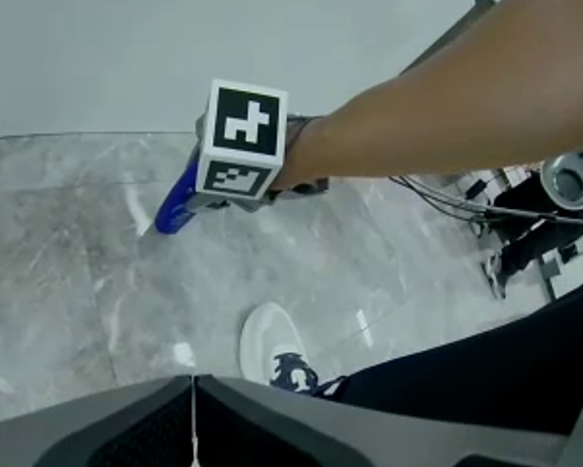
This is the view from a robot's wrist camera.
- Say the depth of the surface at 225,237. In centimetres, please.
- About 53.3 centimetres.
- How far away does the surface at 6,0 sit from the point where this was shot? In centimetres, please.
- Its depth is about 16.5 centimetres.
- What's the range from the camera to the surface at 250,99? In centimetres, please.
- I'd estimate 22.2 centimetres.
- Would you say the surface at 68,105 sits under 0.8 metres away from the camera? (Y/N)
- Y
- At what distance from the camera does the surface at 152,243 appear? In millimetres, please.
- It's 428 millimetres away.
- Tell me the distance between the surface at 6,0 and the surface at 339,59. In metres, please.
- I get 0.591 metres.
